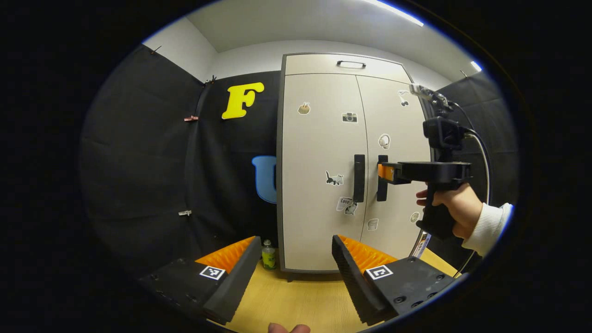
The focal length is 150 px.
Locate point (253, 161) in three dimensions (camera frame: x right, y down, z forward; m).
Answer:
(-0.253, -0.053, 0.866)

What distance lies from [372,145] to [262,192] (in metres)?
0.684

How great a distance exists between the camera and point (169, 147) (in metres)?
0.635

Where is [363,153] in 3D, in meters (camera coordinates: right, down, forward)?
(0.201, -0.052, 0.402)

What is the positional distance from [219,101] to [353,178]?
1.009m

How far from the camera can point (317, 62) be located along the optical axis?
0.419 m

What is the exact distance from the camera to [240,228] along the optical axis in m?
0.891

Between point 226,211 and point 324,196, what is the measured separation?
749mm

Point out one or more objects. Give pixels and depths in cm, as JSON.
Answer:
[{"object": "shoe cabinet", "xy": [323, 138], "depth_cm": 42.0}]

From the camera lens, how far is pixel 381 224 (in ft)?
1.278

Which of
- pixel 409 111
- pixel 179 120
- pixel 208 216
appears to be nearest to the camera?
pixel 409 111

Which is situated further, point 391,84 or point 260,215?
point 260,215

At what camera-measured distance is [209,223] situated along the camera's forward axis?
86.6 centimetres

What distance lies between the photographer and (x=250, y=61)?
880 mm

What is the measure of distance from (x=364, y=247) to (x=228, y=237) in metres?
1.079

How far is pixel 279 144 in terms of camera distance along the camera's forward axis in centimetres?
43.5

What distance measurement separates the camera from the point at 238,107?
854 millimetres
